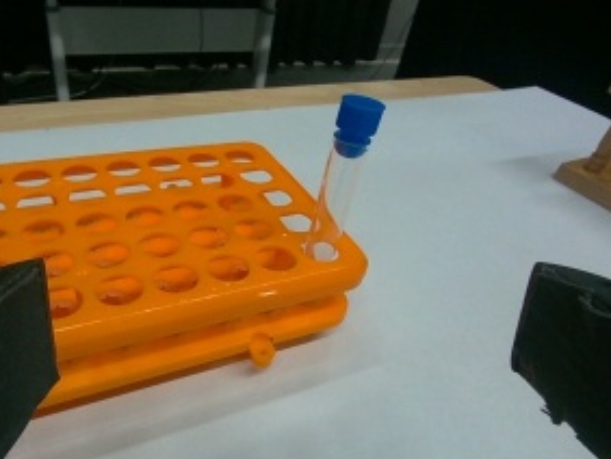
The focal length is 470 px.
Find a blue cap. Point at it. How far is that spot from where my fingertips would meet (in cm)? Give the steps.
Where the fingertips would meet: pixel (278, 291), depth ≈ 11.4 cm
Blue cap: pixel (360, 111), depth ≈ 16.8 cm
Forward = object depth - fingertip depth = 16.8 - 11.4 = 5.4 cm
Right of the fingertips ≈ 3.4 cm
Down from the fingertips ≈ -6.1 cm
Straight-line distance = √(forward² + right² + down²) = √(5.4² + 3.4² + (-6.1)²) = 8.8 cm
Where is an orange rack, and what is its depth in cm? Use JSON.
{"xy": [163, 230], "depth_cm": 21.1}
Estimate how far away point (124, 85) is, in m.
1.977
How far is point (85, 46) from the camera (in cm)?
157.9
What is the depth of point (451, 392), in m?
0.220
